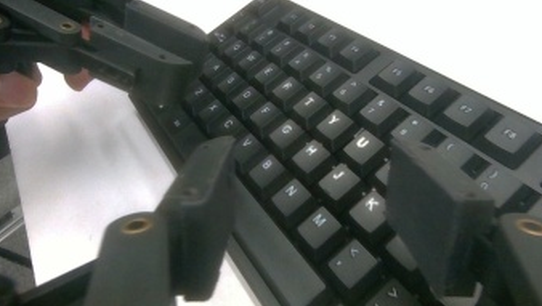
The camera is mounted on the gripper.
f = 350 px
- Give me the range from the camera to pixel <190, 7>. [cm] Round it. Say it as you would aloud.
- Thirty-one centimetres.
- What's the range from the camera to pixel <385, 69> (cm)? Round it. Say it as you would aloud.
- Seventeen centimetres.
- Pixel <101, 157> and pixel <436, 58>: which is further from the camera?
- Pixel <101, 157>.
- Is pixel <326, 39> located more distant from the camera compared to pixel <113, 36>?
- Yes.
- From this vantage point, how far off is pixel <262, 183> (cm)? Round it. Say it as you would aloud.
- Sixteen centimetres.
